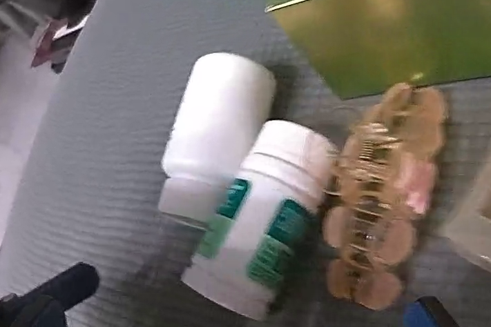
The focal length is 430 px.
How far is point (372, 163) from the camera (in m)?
0.153
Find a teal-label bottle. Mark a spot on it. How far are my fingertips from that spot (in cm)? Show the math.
Where the fingertips would meet: at (237, 296), depth ~ 12.9 cm
Teal-label bottle: at (257, 217), depth ~ 16.1 cm
Ahead = object depth - fingertip depth = 16.1 - 12.9 = 3.2 cm
Right of the fingertips ~ 0.8 cm
Down from the fingertips ~ -2.2 cm
Straight-line distance = sqrt(ahead**2 + right**2 + down**2) = sqrt(3.2**2 + 0.8**2 + (-2.2)**2) = 4.0 cm
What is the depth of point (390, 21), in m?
0.141
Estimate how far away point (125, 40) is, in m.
0.344
